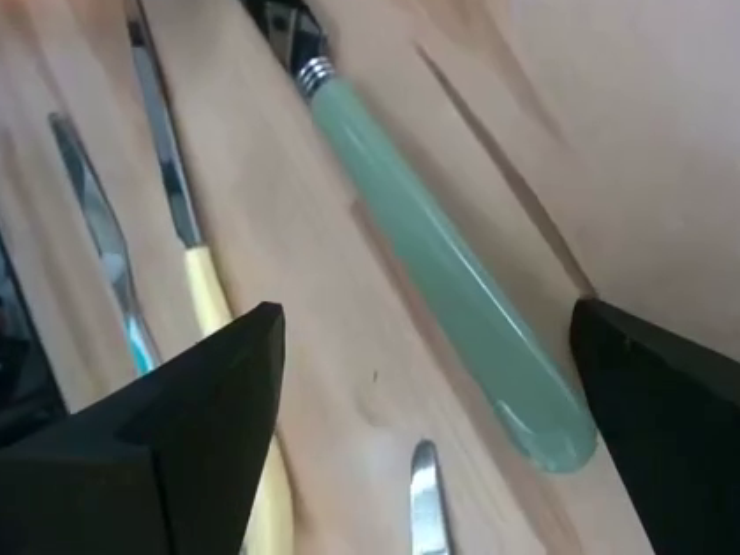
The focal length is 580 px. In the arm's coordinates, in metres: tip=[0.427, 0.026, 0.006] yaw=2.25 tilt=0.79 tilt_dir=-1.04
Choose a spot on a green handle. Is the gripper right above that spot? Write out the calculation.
Green handle: pixel (430, 275)
Where the gripper would land: (445, 330)
Gap right in the picture ~ -0.003 m
Gap up in the picture ~ 0.010 m
Picture right, in the arm's axes = (cos(yaw), sin(yaw)) = (cos(2.25), sin(2.25)) = (-0.628, 0.778)
Picture up, in the arm's axes = (-sin(yaw), cos(yaw)) = (-0.778, -0.628)
Move = gap right * picture right + gap up * picture up = -0.003 * (-0.628, 0.778) + 0.010 * (-0.778, -0.628) = (-0.006, -0.009) m
Goal = tip + move = (0.427, 0.026) + (-0.006, -0.009) = (0.421, 0.017) m
Length of the move = sqrt((-0.006)**2 + (-0.009)**2) = 0.011 m
Lined up (within 0.02 m)? 0.011 < 0.02, so yes
